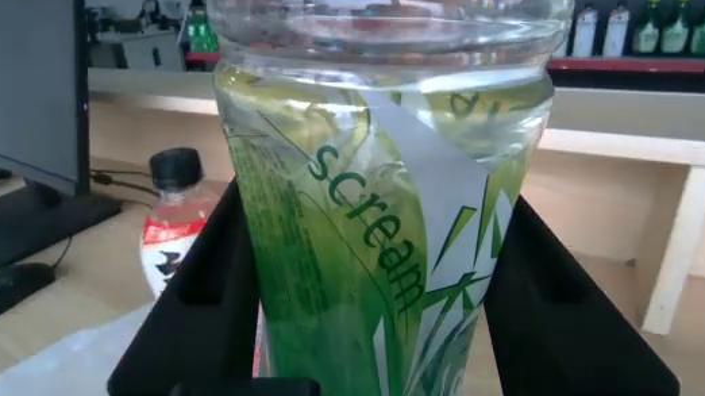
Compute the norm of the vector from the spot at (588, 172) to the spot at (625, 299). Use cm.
12.1 centimeters
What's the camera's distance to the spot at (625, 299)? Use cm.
41.4 centimeters
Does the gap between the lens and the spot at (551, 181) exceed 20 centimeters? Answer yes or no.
yes
